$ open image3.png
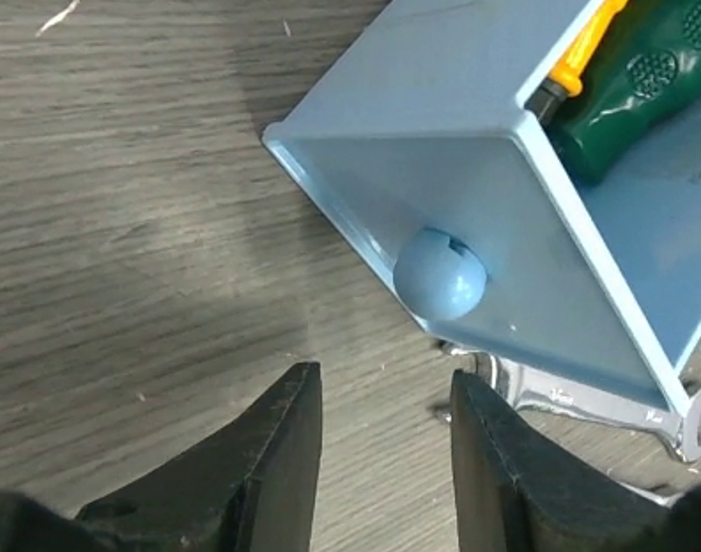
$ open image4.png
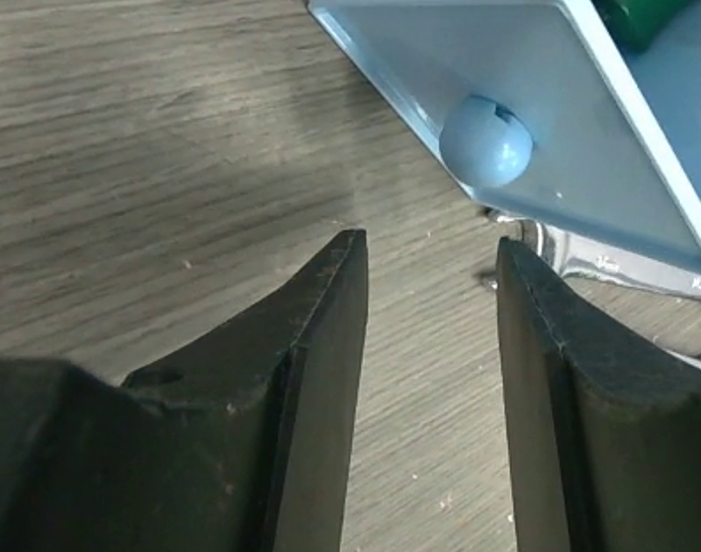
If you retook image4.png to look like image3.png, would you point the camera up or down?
up

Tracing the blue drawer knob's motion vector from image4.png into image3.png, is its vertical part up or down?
down

